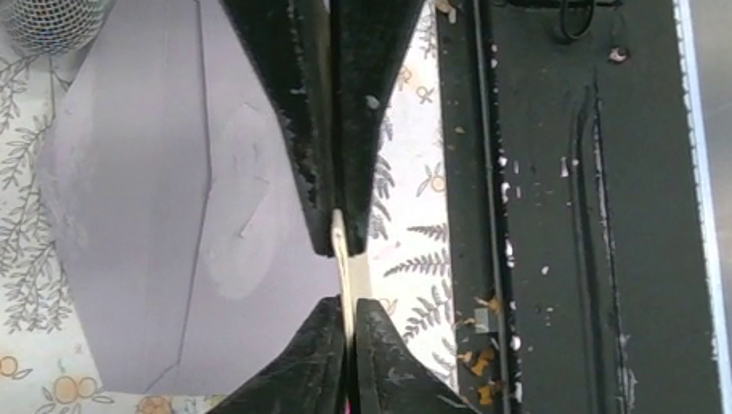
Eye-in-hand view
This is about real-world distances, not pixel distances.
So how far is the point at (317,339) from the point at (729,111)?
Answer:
38.7 centimetres
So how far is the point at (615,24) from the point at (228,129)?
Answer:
23.4 centimetres
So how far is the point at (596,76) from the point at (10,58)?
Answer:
31.8 centimetres
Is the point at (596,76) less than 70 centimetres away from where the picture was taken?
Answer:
yes
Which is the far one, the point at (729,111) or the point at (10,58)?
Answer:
the point at (729,111)
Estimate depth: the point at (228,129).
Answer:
36.2 centimetres
